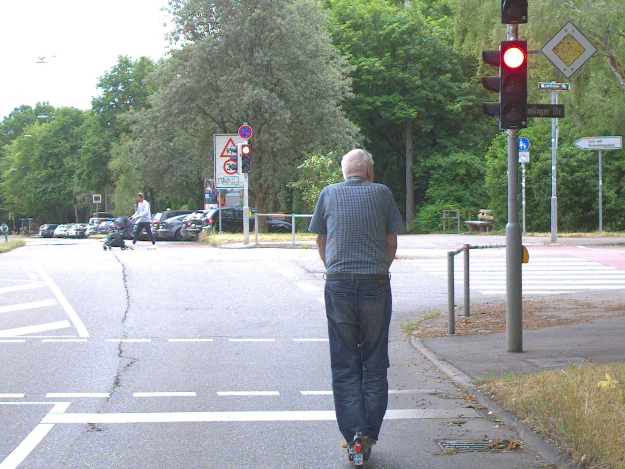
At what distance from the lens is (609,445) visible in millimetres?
8803

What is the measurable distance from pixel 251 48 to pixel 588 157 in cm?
1393

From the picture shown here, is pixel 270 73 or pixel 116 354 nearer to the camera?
pixel 116 354

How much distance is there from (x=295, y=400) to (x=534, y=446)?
2.80m

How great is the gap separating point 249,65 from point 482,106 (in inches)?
515

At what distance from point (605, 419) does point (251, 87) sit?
45641 millimetres

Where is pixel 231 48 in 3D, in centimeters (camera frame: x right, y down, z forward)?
(-284, -652, 5429)

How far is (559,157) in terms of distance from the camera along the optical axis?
47359mm

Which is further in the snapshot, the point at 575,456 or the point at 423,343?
the point at 423,343

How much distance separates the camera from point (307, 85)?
5457 centimetres

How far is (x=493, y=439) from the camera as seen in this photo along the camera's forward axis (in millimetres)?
10528

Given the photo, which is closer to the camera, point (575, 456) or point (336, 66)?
point (575, 456)

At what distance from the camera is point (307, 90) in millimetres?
54351

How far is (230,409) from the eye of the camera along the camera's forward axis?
39.7ft

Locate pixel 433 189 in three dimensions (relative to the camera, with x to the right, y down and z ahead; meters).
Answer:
(5.34, -1.96, 67.98)

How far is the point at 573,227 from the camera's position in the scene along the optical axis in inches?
1897

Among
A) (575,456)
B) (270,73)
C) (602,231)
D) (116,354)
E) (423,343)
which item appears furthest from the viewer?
(270,73)

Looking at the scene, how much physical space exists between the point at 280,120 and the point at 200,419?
43.2 metres

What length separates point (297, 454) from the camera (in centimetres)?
985

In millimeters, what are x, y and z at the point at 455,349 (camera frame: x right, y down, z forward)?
(1545, 1228, 16596)

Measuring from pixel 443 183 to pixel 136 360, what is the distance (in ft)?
161

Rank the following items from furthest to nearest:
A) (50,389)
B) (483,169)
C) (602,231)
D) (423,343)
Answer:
(483,169) > (602,231) > (423,343) > (50,389)

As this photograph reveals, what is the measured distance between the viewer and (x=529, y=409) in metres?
11.0
